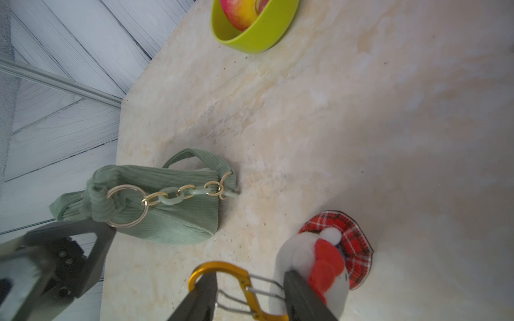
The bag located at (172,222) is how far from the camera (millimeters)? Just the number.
185
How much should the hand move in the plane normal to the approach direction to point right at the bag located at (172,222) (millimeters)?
left by 85 and down by 39
